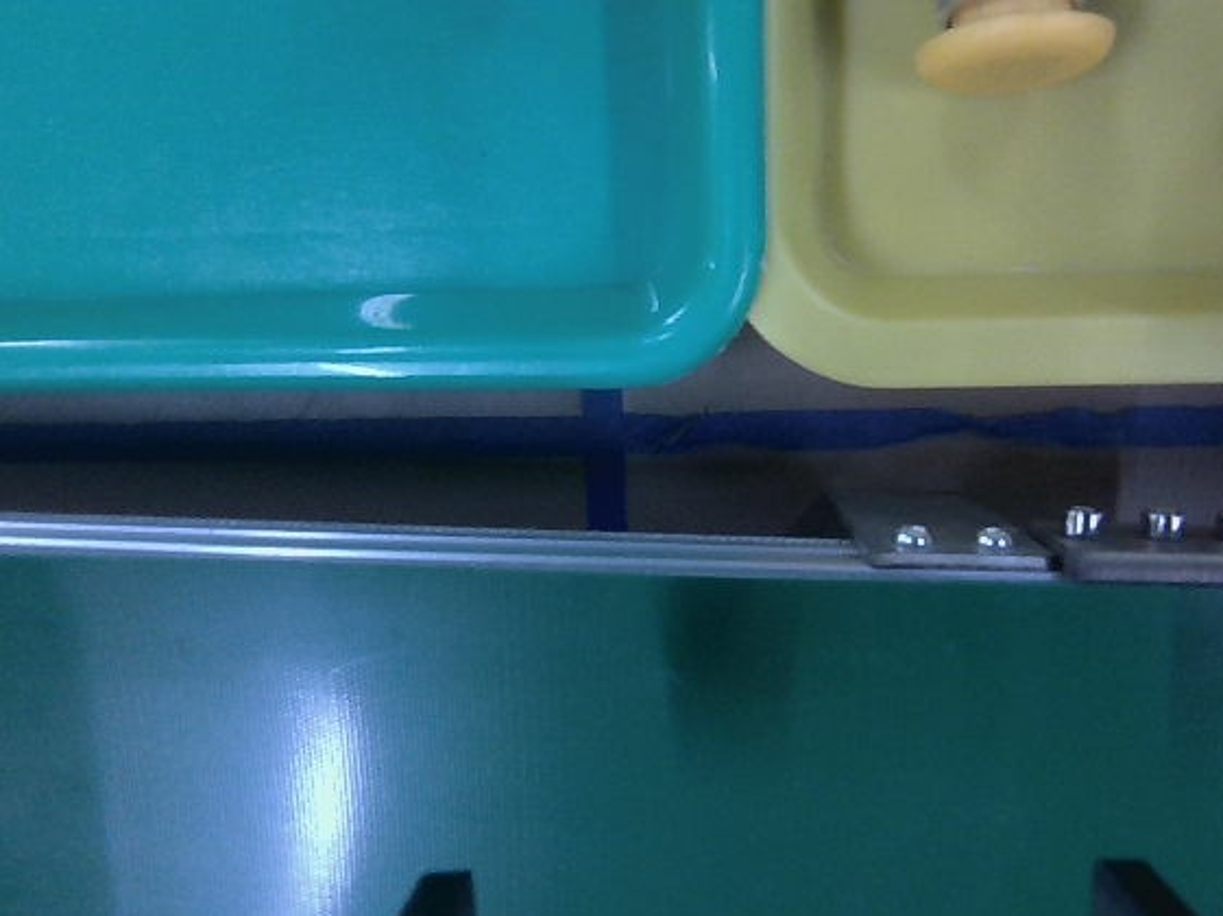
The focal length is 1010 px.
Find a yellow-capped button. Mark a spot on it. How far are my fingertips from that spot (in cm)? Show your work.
Where the fingertips would meet: at (776, 888), depth ~ 16.0 cm
Yellow-capped button: at (1006, 44), depth ~ 19.9 cm
Ahead = object depth - fingertip depth = 19.9 - 16.0 = 3.9 cm
Right of the fingertips ~ 4.8 cm
Down from the fingertips ~ -15.2 cm
Distance = sqrt(ahead**2 + right**2 + down**2) = sqrt(3.9**2 + 4.8**2 + (-15.2)**2) = 16.4 cm
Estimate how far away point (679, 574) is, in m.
0.18
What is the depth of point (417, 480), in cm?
25.0
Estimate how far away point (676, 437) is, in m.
0.24
